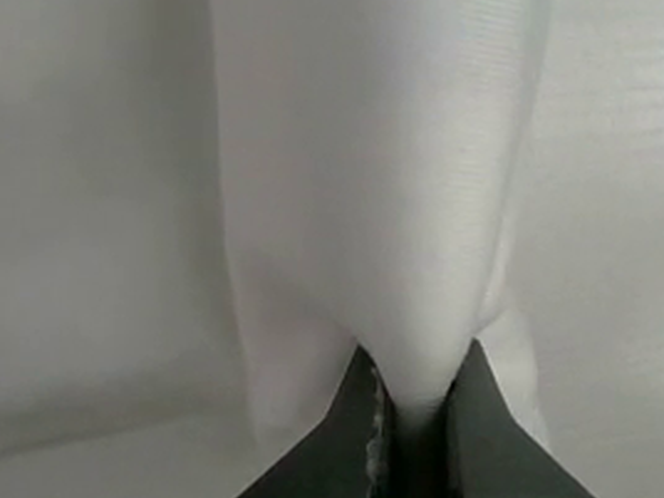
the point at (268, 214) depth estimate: 16.8 centimetres
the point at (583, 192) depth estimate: 20.3 centimetres
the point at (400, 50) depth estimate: 14.8 centimetres
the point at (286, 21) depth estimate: 15.4 centimetres
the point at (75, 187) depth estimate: 16.8 centimetres
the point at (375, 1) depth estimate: 14.6 centimetres
